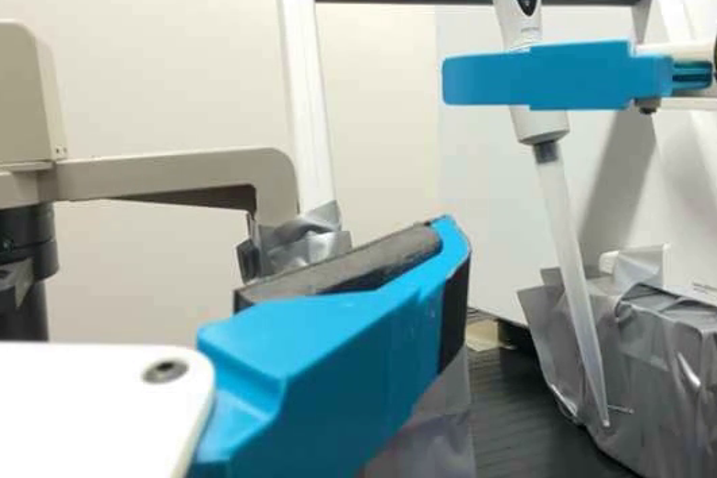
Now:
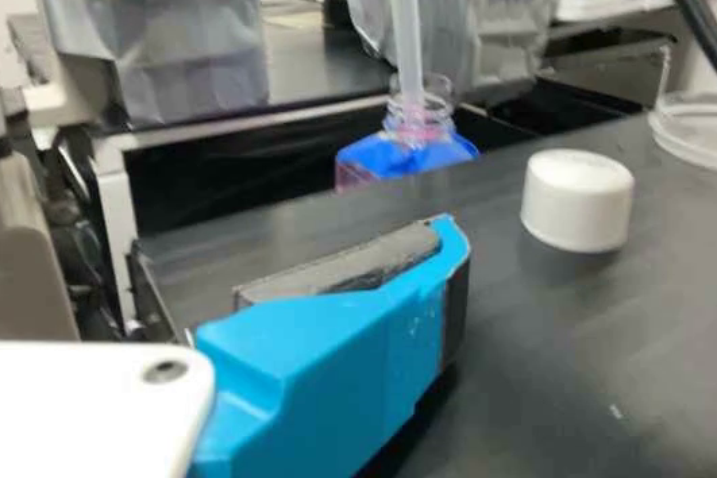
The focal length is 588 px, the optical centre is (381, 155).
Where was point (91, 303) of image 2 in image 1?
out of view
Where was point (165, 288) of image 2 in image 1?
out of view
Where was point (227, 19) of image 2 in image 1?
[440, 450]
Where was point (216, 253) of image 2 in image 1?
out of view
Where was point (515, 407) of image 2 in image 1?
out of view
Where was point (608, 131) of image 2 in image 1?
out of view
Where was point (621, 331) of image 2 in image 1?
out of view
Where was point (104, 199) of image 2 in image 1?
out of view
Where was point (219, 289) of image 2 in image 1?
out of view
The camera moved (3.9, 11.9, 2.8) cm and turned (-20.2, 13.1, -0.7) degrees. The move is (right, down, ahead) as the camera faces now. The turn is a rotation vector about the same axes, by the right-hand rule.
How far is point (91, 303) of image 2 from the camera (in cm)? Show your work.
In image 1: out of view, so can't triangulate
Estimated depth ≈ 44.0 cm
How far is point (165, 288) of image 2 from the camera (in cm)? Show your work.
In image 1: out of view, so can't triangulate
Estimated depth ≈ 20.1 cm
